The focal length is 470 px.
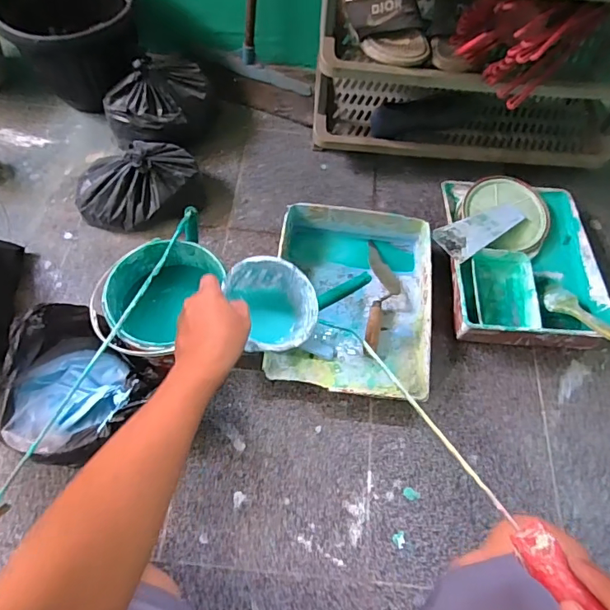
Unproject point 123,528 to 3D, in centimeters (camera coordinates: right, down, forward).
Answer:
(-12.0, 14.8, 30.9)

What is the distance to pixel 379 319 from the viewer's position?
2.709 feet

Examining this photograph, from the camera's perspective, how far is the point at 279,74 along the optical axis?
1.128 m

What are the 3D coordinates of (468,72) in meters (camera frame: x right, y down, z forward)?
(0.296, -0.419, 0.845)

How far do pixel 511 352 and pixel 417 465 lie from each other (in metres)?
0.284

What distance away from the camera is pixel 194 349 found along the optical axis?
443 mm

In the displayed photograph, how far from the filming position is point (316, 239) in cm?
95.8

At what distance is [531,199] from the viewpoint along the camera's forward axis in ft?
3.136

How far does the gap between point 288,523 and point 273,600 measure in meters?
0.100

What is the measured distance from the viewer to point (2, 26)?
870 millimetres

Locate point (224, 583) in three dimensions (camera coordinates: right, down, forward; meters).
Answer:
(-0.115, 0.397, 0.668)

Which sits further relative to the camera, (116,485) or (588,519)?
(588,519)

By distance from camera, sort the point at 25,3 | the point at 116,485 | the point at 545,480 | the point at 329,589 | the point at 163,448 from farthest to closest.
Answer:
1. the point at 25,3
2. the point at 545,480
3. the point at 329,589
4. the point at 163,448
5. the point at 116,485

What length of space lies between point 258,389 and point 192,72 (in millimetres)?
685

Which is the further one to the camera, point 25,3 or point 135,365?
point 25,3

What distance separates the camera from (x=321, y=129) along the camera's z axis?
985 mm

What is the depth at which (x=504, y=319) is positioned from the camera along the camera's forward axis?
0.872m

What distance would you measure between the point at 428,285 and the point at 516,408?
26.2 centimetres

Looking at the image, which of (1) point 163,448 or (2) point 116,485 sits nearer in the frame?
(2) point 116,485

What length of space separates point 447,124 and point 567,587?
2.967ft

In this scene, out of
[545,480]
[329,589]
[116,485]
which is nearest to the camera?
[116,485]

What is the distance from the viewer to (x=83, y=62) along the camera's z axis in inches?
37.45

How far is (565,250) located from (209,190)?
0.752 m
